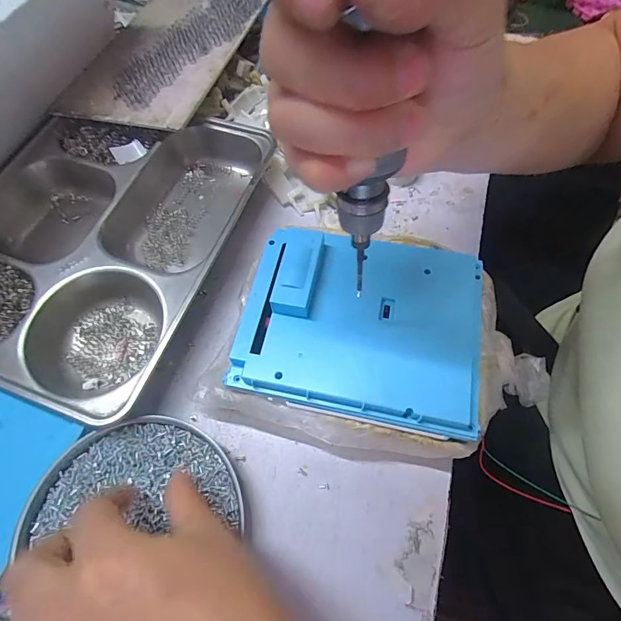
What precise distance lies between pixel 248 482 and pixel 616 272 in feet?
0.872

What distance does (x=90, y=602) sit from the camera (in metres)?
0.151

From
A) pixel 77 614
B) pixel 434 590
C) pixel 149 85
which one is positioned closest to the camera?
pixel 77 614

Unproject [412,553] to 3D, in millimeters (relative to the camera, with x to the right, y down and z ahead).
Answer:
(66, 157, 243)

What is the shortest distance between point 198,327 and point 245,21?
33.6cm

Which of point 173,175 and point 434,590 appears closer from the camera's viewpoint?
point 434,590

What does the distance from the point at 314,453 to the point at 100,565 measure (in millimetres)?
144

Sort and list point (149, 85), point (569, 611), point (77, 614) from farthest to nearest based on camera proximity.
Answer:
point (149, 85), point (569, 611), point (77, 614)

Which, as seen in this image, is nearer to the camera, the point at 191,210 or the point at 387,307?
the point at 387,307

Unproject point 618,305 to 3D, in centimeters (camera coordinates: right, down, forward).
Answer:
(17.3, -0.3, 21.2)

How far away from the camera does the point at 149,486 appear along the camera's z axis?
0.250 meters

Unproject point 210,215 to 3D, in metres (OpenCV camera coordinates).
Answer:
(-0.096, -0.090, 0.359)

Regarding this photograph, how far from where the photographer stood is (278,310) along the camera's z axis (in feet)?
0.825

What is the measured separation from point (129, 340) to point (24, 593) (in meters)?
0.170

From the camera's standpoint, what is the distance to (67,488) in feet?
0.806

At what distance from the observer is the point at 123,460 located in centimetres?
25.5

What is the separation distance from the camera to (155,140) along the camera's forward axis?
355 mm

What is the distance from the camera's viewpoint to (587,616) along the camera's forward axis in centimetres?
28.3

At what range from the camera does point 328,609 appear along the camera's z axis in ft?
0.765

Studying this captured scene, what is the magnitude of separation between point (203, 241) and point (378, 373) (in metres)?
0.206

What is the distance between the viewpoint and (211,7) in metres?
0.409

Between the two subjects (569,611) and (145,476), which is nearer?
(145,476)

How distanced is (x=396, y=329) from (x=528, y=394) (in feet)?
0.337
